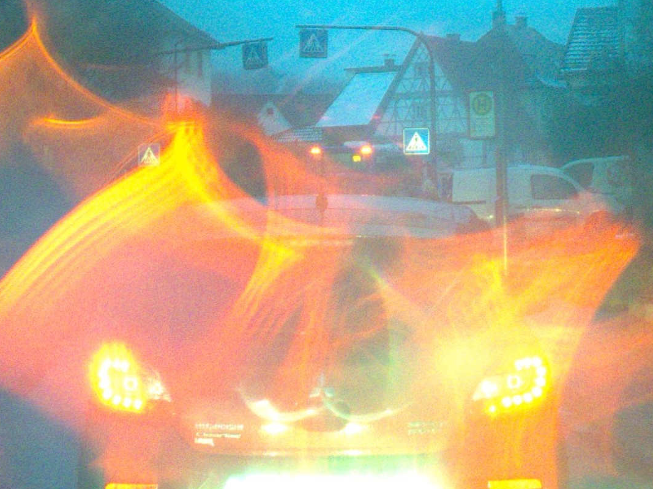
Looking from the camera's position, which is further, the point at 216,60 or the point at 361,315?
the point at 216,60

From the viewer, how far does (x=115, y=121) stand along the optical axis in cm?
7019

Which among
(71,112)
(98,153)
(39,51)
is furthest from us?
(98,153)

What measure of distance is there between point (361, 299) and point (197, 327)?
55 centimetres

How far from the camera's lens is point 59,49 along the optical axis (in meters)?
45.1

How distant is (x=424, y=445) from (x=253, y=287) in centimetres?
72

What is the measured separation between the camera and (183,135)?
231ft

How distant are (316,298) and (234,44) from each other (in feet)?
211

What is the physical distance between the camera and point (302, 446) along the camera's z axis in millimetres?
6363

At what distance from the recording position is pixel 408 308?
21.2 ft

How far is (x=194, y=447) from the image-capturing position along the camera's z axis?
21.0ft

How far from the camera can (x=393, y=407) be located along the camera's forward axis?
6.39 metres

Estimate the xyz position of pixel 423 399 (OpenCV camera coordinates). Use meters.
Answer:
(0.30, 0.47, 6.42)

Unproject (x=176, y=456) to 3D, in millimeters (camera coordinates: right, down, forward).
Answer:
(-455, 642, 6389)

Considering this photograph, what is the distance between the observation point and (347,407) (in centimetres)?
640

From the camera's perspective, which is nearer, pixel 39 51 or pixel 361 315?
pixel 361 315

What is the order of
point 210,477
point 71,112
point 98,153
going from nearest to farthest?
point 210,477 → point 71,112 → point 98,153

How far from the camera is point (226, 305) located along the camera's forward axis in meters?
6.50

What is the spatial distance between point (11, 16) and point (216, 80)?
2662cm

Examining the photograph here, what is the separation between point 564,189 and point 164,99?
27.6 metres

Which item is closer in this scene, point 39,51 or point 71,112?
point 39,51

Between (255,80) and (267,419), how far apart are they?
212 ft

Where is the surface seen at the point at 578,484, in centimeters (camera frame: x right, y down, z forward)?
(76, 72, 635)
